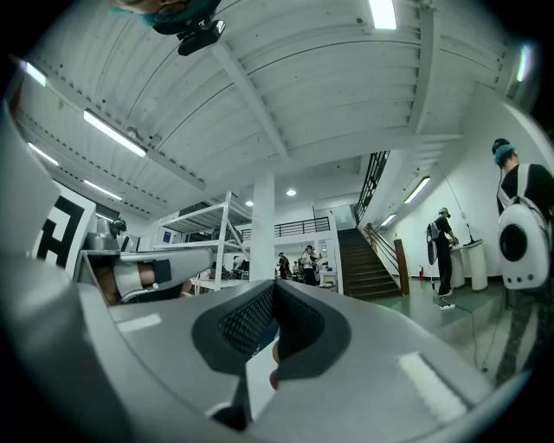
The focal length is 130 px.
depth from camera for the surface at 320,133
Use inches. 66 in.
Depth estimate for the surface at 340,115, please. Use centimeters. 137 cm.
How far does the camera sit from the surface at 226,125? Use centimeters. 151 cm.
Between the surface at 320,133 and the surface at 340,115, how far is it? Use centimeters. 38 cm.
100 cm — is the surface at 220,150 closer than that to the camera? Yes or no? No.
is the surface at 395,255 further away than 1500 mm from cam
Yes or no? Yes.
